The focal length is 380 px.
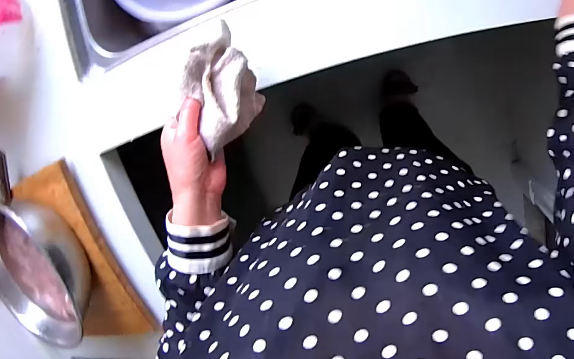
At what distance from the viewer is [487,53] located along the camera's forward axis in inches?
40.85

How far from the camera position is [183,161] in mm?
349

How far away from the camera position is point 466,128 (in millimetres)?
1204

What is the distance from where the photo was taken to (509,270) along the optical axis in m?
0.22

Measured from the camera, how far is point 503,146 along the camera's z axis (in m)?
1.19

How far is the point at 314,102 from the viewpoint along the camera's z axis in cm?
128.9

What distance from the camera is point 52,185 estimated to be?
54.9 centimetres

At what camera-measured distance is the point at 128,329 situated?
0.65 metres

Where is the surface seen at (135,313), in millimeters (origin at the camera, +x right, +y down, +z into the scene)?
(-299, 244, 637)

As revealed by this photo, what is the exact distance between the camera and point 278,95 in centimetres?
141.2
